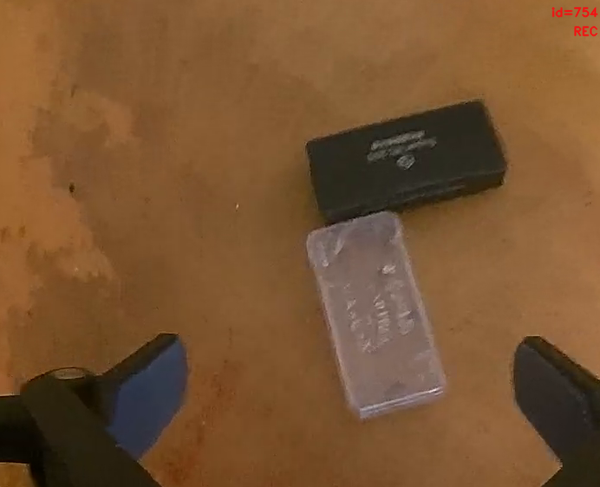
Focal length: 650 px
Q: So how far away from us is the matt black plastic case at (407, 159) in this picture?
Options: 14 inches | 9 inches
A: 9 inches
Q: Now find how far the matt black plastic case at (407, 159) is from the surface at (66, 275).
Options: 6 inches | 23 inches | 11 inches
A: 6 inches
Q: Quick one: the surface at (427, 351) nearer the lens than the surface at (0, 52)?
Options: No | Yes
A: Yes
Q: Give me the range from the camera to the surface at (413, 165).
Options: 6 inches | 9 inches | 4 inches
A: 9 inches
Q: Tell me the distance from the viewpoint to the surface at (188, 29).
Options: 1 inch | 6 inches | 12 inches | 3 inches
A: 12 inches
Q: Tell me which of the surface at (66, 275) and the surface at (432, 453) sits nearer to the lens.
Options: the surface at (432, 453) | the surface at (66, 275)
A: the surface at (432, 453)
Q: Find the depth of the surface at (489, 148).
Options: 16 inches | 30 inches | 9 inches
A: 9 inches
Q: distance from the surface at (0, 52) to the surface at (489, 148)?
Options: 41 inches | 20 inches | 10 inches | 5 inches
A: 10 inches
